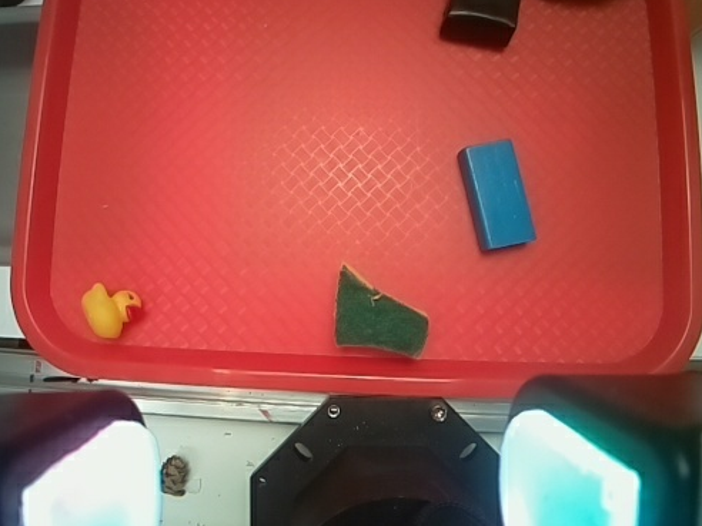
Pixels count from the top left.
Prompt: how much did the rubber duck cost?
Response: i can't tell its price from a photo.

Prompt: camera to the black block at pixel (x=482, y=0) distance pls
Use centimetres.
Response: Close to 29.7 cm.

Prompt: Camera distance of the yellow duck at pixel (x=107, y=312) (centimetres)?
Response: About 26.2 cm.

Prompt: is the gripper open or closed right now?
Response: it's open

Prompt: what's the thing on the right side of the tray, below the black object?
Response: it's a blue rectangular block.

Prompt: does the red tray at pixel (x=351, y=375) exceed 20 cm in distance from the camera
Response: Yes.

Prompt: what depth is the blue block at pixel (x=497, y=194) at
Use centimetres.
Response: I'd say 29.1 cm.

